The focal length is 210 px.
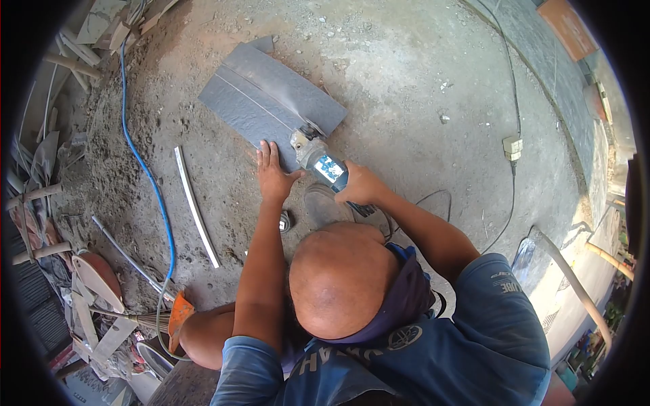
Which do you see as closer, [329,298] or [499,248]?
[329,298]

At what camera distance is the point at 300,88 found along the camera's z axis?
18.46 inches

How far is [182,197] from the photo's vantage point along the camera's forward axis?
2.203 ft

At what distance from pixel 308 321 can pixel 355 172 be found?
0.312 m

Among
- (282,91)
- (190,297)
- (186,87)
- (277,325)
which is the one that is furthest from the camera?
(190,297)

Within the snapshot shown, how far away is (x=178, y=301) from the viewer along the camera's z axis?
66.0 centimetres

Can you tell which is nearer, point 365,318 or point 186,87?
point 365,318

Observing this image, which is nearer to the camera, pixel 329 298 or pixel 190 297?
pixel 329 298

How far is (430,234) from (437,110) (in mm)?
429

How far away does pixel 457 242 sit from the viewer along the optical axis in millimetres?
297

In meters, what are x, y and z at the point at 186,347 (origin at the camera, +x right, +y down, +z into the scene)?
(-0.265, 0.268, 0.261)

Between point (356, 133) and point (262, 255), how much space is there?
16.49 inches

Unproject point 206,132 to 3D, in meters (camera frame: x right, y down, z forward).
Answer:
(-0.417, -0.261, 0.610)

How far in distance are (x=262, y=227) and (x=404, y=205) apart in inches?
10.64

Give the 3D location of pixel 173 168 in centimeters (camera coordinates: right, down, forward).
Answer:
(-60.3, -15.3, 65.7)

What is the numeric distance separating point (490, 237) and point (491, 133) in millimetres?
389

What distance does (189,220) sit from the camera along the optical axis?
0.693 metres

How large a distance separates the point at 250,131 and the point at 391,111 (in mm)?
398

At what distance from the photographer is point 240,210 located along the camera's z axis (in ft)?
2.164

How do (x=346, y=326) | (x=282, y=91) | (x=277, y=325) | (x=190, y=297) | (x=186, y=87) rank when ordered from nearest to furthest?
1. (x=346, y=326)
2. (x=277, y=325)
3. (x=282, y=91)
4. (x=186, y=87)
5. (x=190, y=297)

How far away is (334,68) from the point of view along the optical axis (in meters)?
0.510

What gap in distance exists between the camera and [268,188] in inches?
17.87

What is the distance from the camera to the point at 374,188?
392 millimetres
